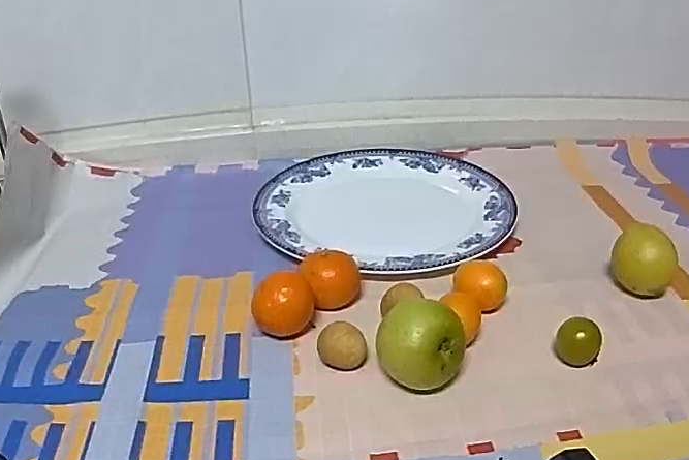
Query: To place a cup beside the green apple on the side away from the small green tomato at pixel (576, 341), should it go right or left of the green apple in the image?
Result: left
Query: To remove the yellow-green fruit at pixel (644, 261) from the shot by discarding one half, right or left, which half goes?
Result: right
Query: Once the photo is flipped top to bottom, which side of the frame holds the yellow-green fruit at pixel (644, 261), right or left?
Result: right
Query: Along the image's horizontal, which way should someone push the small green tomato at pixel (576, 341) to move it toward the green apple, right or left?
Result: left
